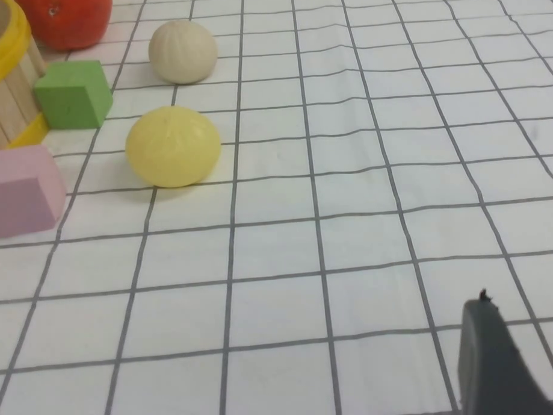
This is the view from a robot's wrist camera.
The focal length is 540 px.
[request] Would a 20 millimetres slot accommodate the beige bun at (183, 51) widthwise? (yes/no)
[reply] no
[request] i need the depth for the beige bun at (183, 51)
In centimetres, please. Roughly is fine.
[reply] The camera is 41 centimetres from the beige bun at (183, 51).
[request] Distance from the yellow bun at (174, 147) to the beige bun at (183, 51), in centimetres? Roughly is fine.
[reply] roughly 13 centimetres
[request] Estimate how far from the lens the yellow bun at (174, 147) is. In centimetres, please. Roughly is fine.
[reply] Roughly 32 centimetres.
